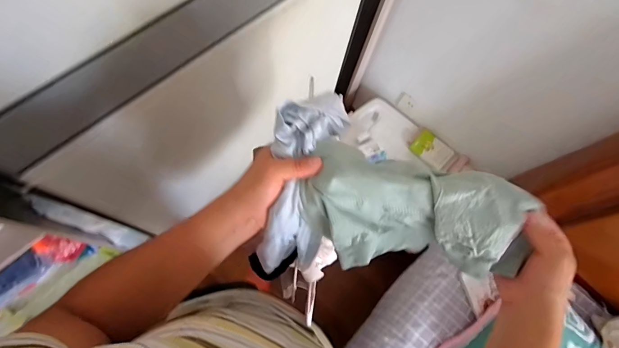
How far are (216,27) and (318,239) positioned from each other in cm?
39.8

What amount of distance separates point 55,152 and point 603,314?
141.4 centimetres

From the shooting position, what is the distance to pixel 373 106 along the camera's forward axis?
1.403 meters

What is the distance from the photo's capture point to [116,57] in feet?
1.542

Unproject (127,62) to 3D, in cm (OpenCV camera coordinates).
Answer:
(-26.9, -16.4, 49.0)

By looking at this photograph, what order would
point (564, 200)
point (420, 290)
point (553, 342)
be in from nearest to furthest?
point (553, 342)
point (564, 200)
point (420, 290)

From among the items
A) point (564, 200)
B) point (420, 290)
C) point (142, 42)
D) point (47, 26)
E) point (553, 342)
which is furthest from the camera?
point (420, 290)

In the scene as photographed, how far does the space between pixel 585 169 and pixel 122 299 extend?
3.226 feet

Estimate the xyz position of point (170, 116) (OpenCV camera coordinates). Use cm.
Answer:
(-39.6, -16.2, 94.2)

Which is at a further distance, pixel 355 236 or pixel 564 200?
pixel 564 200

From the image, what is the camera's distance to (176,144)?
3.272 feet

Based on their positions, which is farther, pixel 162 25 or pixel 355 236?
pixel 162 25

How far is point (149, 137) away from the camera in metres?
0.924

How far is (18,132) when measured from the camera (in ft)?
1.471

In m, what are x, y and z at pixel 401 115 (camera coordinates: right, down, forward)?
(0.392, -0.248, 1.409)

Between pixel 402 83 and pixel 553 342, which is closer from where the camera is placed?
pixel 553 342

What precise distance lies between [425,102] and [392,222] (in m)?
1.008

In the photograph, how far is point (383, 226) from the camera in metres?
0.386

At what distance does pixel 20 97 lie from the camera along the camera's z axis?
0.414m

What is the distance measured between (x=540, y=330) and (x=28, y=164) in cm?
70.6

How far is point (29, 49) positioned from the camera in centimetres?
38.2

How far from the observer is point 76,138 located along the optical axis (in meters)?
0.535

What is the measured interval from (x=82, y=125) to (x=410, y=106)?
3.647 ft
